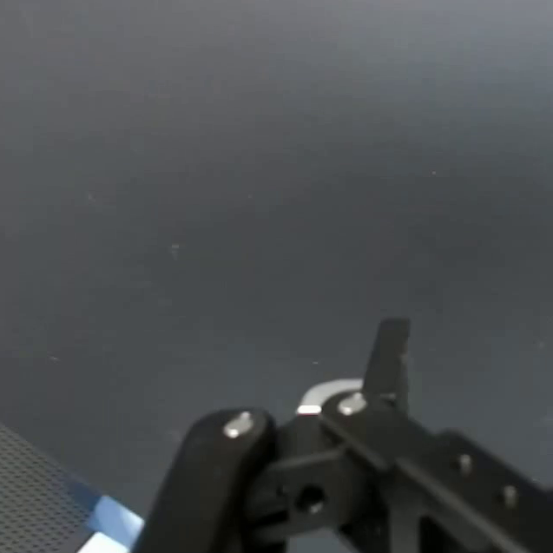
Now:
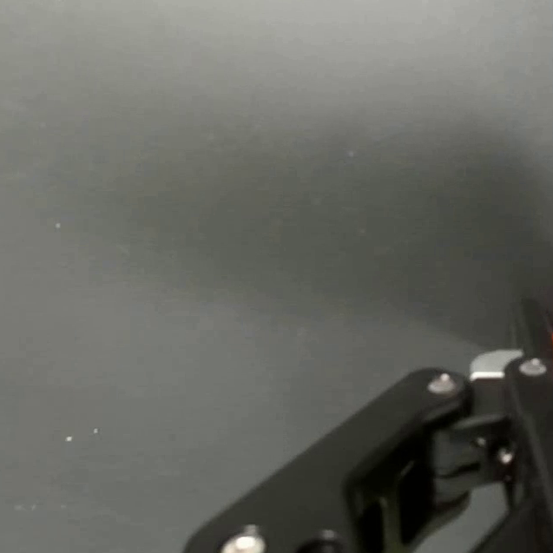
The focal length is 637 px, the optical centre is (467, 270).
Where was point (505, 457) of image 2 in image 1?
on the gripper
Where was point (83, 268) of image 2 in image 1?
[446, 81]
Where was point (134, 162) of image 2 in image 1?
[475, 25]
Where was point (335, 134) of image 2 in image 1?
out of view
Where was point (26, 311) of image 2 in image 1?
[418, 105]
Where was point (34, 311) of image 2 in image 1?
[422, 105]
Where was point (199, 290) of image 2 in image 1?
[500, 91]
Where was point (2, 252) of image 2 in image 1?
[410, 74]
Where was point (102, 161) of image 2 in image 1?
[460, 25]
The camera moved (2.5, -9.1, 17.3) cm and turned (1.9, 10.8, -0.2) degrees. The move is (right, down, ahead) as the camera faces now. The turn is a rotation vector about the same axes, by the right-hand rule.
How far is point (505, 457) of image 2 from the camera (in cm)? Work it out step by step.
Same point in image 1: it moves with the camera, so can't triangulate
Depth ≈ 12.5 cm
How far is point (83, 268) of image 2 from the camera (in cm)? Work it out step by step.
Same point in image 1: (446, 81)
Lens distortion: small
With the camera's turn undone = (446, 81) rotated by (-1.9, -10.8, 0.2) degrees = (325, 99)
Disparity in x = 325 - 83 = 242 px
Pixels from centre = 325 - 467 = -142 px
Depth = (focal length · move right - pixels from centre · move ahead) / disparity = (637 · 2.5 - (-142) · 17.3) / 242 = (1592.5 - (-2456.6)) / 242 = 4049.1 / 242 = 16.7 cm
